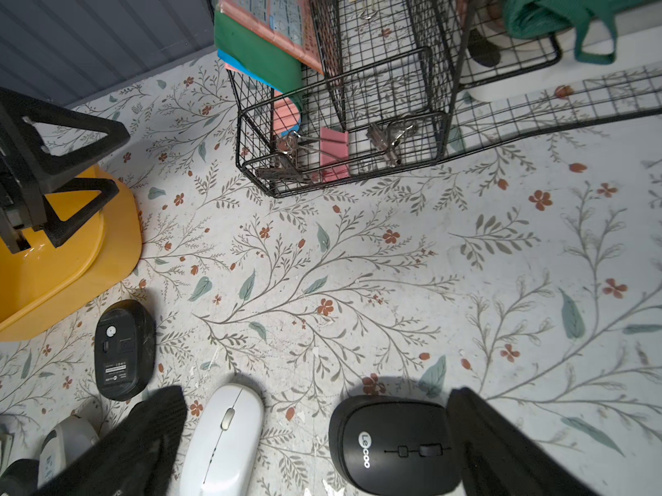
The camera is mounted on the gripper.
1. If you stuck a marker halfway between the black mouse at (394, 441) and the white mouse at (225, 438), which side of the marker would the black mouse at (394, 441) be on, right or left?
A. right
B. left
A. right
2. Suppose the black mouse at (394, 441) leans over sideways onto the white mouse at (225, 438). Which side of the black mouse at (394, 441) should be propped, left or right, camera's view?
A. left
B. right
A. left
